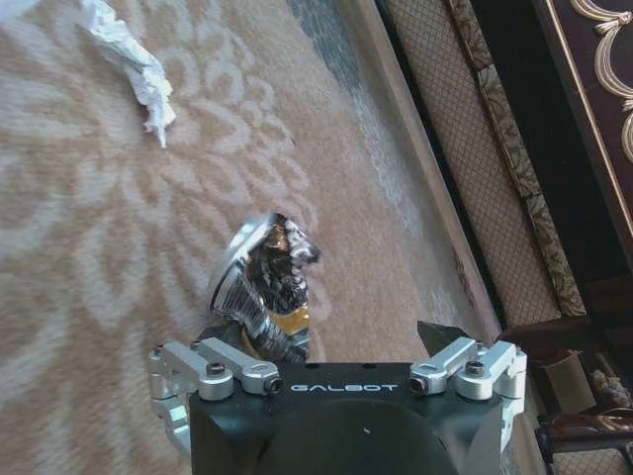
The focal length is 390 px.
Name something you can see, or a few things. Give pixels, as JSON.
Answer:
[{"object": "crumpled shiny wrapper", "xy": [264, 287]}]

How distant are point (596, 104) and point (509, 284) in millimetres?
1277

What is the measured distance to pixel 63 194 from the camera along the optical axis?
16.7 centimetres

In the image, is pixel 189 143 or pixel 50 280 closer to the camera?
pixel 50 280

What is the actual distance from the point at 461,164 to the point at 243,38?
1.461 metres

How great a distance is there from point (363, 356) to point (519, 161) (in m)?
1.446

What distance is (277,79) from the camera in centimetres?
42.1

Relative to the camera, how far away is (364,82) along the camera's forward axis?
0.854 meters

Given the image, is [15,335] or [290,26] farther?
[290,26]

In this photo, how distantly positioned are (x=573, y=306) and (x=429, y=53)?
1.185 m

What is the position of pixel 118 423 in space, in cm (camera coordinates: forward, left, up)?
(15.5, 7.8, -7.4)

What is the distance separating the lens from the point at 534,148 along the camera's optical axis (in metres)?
1.204

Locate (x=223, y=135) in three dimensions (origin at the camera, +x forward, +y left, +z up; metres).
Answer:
(0.292, 0.067, 0.079)

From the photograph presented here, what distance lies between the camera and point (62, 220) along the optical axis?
16.3 cm

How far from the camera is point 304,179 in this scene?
0.395 m

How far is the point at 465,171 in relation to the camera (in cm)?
165.3

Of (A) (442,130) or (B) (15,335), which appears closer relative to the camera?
(B) (15,335)

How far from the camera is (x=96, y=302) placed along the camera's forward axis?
164 mm
